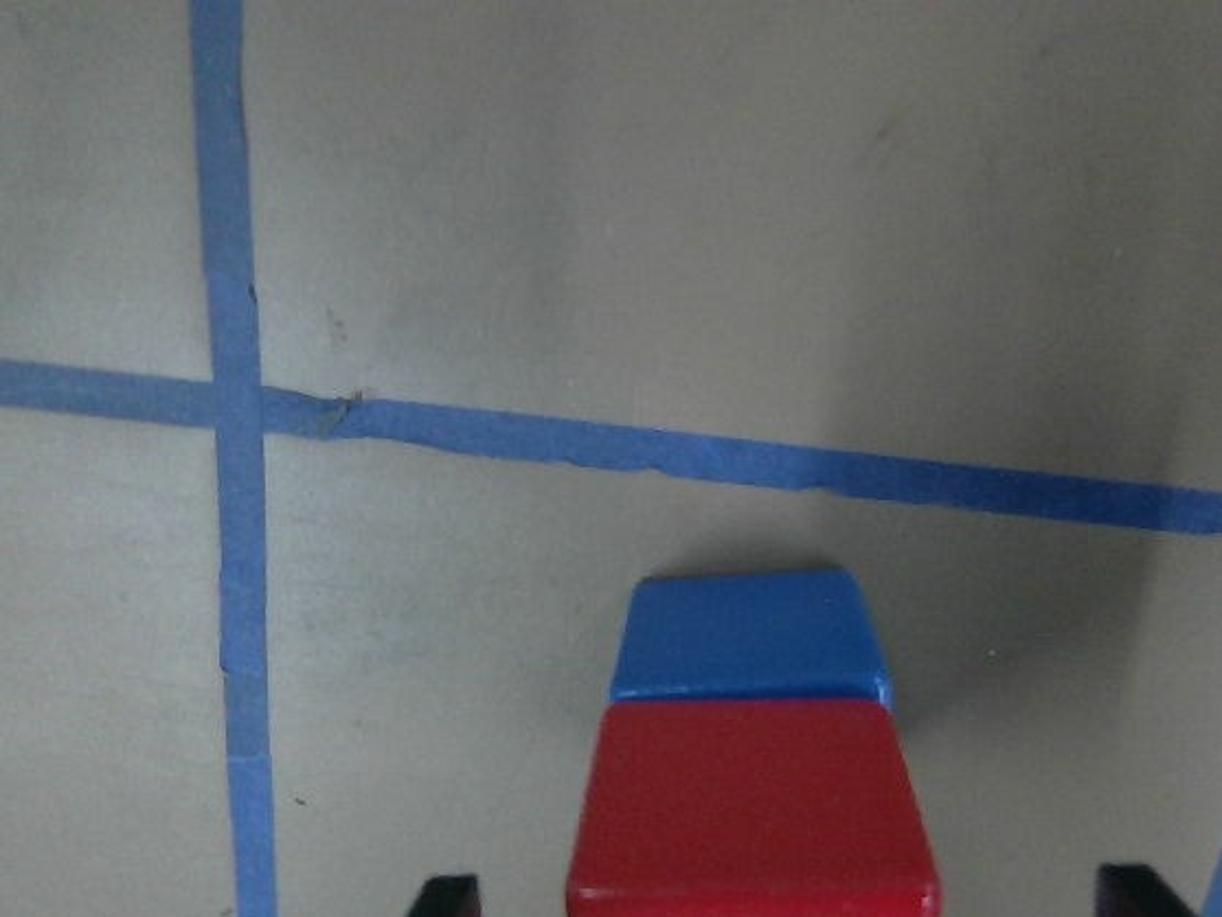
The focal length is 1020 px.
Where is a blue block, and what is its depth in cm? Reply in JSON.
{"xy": [757, 635], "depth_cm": 19.4}
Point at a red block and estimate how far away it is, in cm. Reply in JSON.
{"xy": [753, 893], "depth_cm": 13.4}
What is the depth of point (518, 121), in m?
0.191
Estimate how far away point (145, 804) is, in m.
0.243
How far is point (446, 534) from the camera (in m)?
0.219
